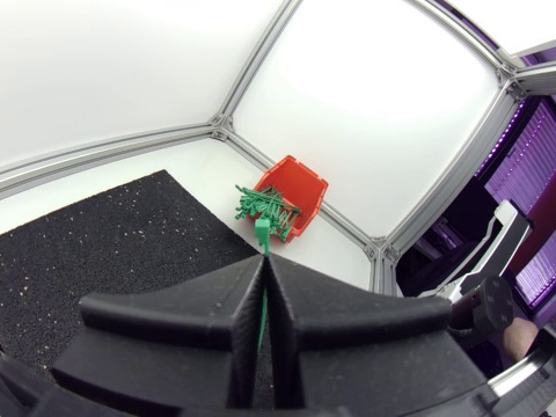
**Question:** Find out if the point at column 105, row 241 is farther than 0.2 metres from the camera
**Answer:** yep

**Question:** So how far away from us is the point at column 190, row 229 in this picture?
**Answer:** 0.478 metres

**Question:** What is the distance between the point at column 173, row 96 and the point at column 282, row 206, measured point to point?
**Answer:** 0.404 metres

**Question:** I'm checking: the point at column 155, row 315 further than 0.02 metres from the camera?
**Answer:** yep

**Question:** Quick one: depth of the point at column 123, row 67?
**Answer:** 0.389 metres

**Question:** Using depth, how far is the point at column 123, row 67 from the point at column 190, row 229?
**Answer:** 0.349 metres

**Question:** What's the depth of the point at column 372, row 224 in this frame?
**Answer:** 0.841 metres

